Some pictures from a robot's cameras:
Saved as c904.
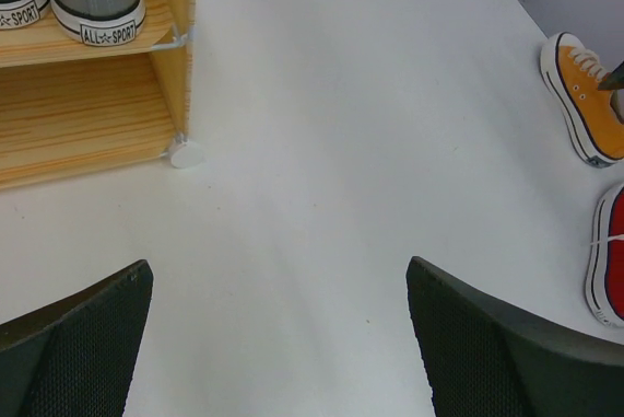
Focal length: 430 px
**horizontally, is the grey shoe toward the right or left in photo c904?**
Left

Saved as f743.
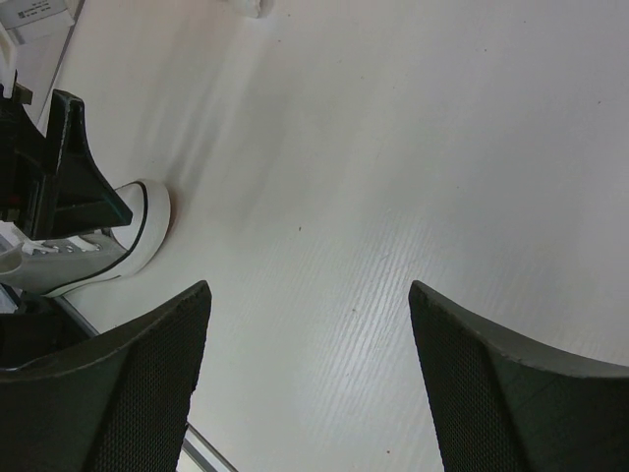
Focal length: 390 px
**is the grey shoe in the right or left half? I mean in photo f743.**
Left

